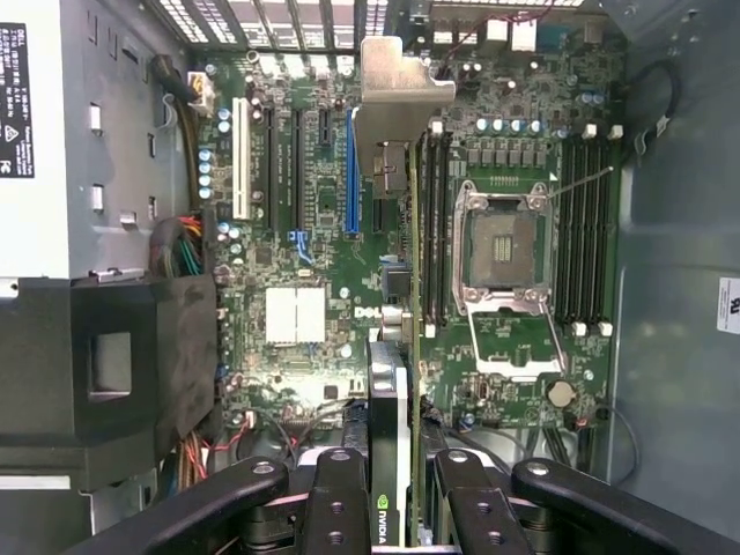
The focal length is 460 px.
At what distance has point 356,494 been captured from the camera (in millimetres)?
88

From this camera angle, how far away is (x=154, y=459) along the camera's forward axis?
238 mm

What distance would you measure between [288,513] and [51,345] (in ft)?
0.539

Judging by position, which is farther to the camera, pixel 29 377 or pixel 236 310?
pixel 236 310

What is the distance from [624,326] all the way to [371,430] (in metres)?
0.288

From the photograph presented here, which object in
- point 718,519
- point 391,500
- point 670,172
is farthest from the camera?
point 670,172

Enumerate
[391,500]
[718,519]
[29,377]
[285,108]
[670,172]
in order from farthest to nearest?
1. [285,108]
2. [670,172]
3. [718,519]
4. [29,377]
5. [391,500]

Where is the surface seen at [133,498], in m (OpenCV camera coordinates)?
(-0.136, 0.124, 0.259)

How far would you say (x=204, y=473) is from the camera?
0.277 m

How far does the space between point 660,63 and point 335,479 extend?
0.346 meters

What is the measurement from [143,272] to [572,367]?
31.7cm

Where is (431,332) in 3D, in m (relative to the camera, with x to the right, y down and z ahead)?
(0.046, 0.037, 0.336)

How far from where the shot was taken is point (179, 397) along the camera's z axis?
10.41 inches

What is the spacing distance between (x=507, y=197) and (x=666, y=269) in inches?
4.63

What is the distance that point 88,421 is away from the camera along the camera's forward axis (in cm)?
20.8

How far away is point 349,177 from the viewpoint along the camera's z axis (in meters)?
0.339

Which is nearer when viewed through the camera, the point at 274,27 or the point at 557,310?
the point at 274,27

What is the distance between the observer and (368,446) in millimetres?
130

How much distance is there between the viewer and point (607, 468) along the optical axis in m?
0.362

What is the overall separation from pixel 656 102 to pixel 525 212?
0.366 ft

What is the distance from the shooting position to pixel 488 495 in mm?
88

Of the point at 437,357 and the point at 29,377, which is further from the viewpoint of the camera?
the point at 437,357

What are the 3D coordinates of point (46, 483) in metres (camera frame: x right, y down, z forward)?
(-0.155, 0.097, 0.216)
